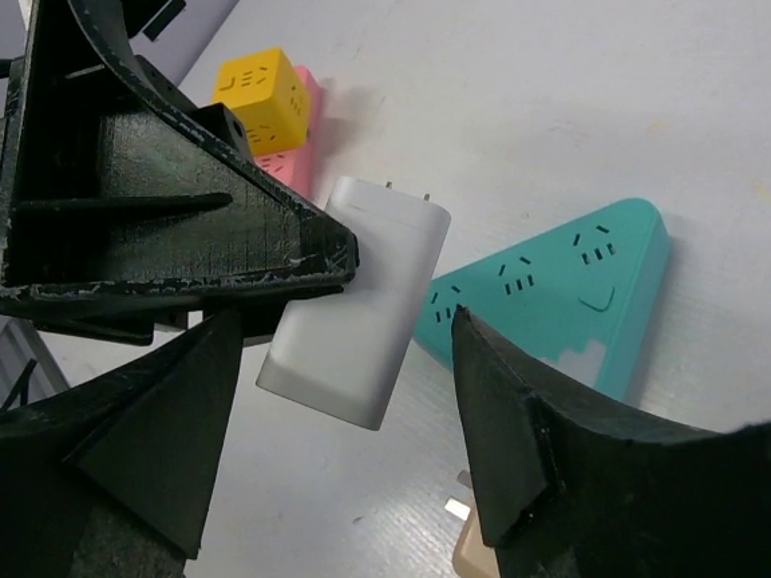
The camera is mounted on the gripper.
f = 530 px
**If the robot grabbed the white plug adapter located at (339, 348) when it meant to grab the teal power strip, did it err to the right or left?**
Left.

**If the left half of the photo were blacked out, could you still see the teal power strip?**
Yes.

